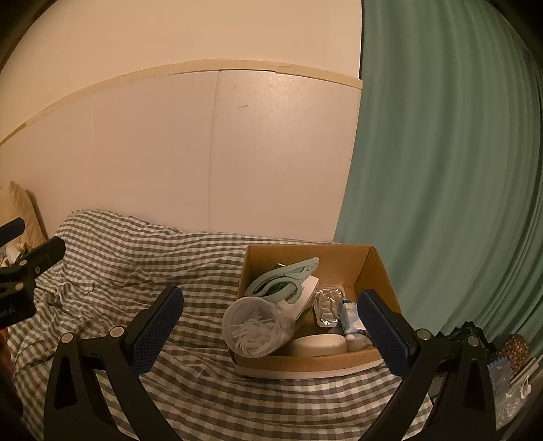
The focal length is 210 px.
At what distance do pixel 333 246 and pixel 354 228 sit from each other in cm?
26.1

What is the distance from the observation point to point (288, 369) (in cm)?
20.8

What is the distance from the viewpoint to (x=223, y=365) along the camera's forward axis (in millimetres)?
268

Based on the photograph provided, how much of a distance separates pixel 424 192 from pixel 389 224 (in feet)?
0.558

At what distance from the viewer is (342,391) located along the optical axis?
211mm

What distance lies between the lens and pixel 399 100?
1.383 ft

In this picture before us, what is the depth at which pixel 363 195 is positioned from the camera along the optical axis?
0.532m

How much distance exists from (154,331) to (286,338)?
0.191 metres

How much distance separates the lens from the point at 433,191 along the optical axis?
1.728 feet

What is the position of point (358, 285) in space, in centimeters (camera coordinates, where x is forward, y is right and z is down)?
(38.0, 17.8, 11.5)

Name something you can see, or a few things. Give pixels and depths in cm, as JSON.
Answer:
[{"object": "cardboard box", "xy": [379, 271], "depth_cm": 31.5}]

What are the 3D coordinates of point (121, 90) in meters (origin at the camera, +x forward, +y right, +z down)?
(0.357, -0.400, -0.372)

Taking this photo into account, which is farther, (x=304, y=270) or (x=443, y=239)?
(x=443, y=239)

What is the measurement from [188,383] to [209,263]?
10.74 inches

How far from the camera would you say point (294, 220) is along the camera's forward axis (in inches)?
21.28

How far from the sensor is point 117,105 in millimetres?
377

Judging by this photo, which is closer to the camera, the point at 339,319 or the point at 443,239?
the point at 339,319

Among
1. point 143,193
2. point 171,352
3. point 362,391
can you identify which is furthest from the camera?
point 143,193
